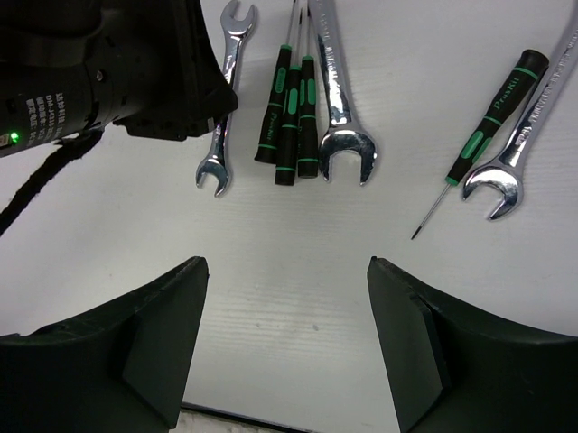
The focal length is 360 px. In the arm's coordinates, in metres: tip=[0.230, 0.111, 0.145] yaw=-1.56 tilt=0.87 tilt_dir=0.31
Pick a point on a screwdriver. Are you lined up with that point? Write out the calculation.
Screwdriver: at (533, 63)
Where the gripper would land if it went straight down: (348, 234)
Error right in the image: about 0.122 m
Error up in the image: about 0.114 m
Image right, in the arm's axes = (cos(yaw), sin(yaw)) = (cos(-1.56), sin(-1.56)) = (0.011, -1.000)
Image up, in the arm's axes = (-sin(yaw), cos(yaw)) = (1.000, 0.011)
Move = error right * image right + error up * image up = 0.122 * (0.011, -1.000) + 0.114 * (1.000, 0.011) = (0.115, -0.121) m
Target = tip + move = (0.230, 0.111) + (0.115, -0.121) = (0.345, -0.010) m
Length of the move = sqrt(0.115^2 + (-0.121)^2) = 0.167 m
Lined up (within 0.02 m)? 0.167 >= 0.02, so no
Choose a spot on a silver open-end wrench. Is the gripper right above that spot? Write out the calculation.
Silver open-end wrench: at (502, 173)
Where the gripper would land if it went straight down: (348, 234)
Error right in the image: about 0.107 m
Error up in the image: about 0.045 m
Image right, in the arm's axes = (cos(yaw), sin(yaw)) = (cos(-1.56), sin(-1.56)) = (0.011, -1.000)
Image up, in the arm's axes = (-sin(yaw), cos(yaw)) = (1.000, 0.011)
Move = error right * image right + error up * image up = 0.107 * (0.011, -1.000) + 0.045 * (1.000, 0.011) = (0.046, -0.107) m
Target = tip + move = (0.230, 0.111) + (0.046, -0.107) = (0.276, 0.004) m
Length of the move = sqrt(0.046^2 + (-0.107)^2) = 0.116 m
Lined up (within 0.02 m)? 0.116 >= 0.02, so no
